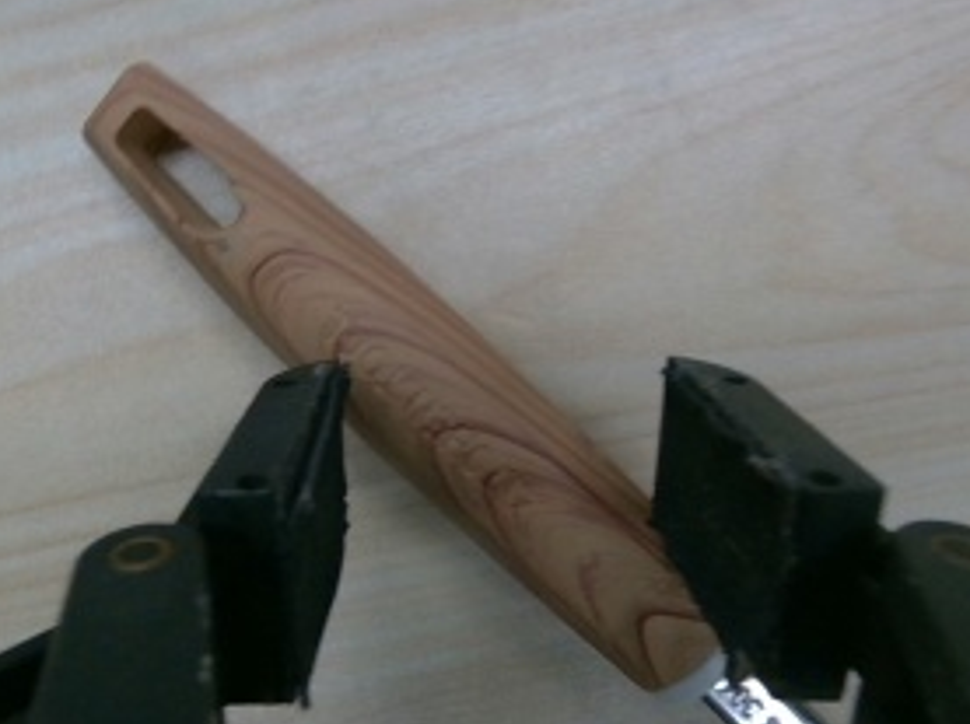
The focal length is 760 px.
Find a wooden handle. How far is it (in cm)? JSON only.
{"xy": [400, 372], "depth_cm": 10.3}
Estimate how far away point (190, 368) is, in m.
0.125
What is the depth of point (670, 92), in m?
0.124
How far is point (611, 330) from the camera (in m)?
0.126
